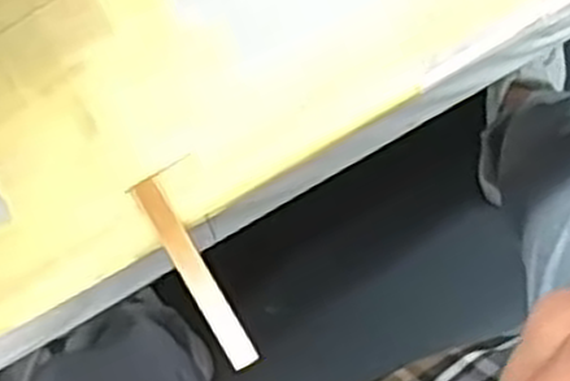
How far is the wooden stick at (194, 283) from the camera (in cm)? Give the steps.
Edges: (141, 182), (249, 366)
Physical size ≈ 7.9 cm
Size in the image = √((249 − 141)² + (366 − 182)²) = 213 px
Focal length ≈ 960 px
Distance = focal length × physical size ÷ size in the image = 960 × 7.9 ÷ 213 = 35.6 cm
